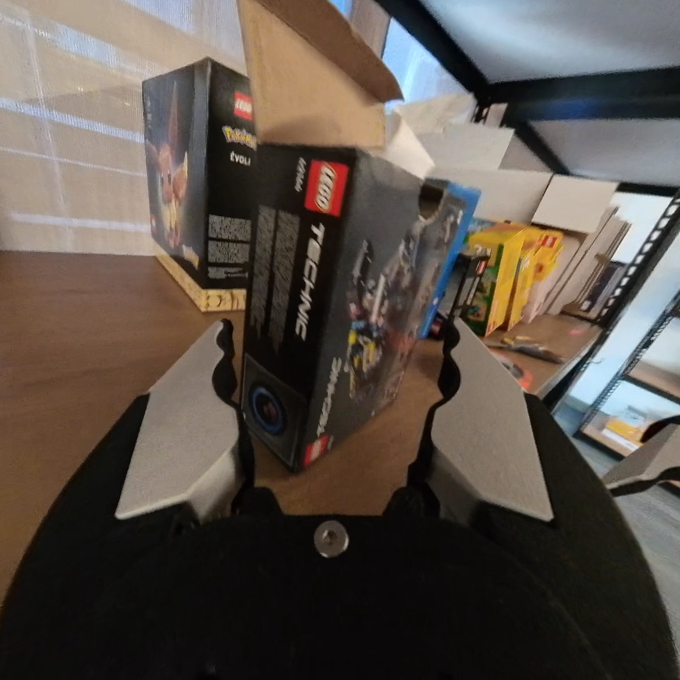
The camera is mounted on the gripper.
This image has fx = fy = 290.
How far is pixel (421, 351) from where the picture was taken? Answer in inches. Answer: 16.8 in
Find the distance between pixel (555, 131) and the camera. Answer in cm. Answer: 115.4 cm
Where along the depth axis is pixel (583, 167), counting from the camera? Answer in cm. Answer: 155.4 cm
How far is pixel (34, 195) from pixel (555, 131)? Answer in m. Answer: 1.638 m
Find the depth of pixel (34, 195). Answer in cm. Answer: 42.0 cm
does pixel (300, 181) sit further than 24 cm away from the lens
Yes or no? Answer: no
